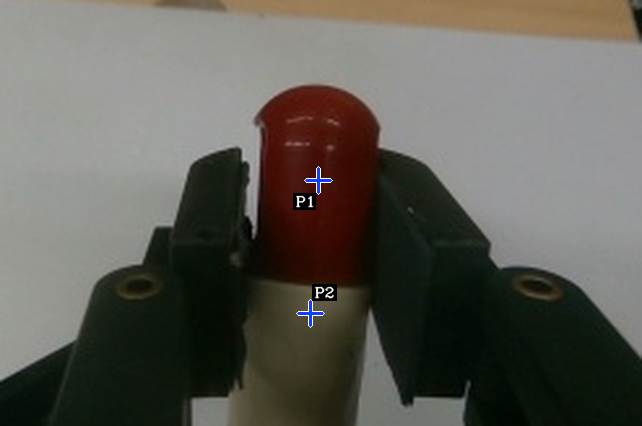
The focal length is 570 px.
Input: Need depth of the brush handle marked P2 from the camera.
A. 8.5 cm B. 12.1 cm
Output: A
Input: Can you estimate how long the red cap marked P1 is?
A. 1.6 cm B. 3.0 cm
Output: B
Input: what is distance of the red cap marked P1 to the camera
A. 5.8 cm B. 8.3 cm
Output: B
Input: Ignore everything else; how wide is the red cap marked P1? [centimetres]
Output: 1.8 cm
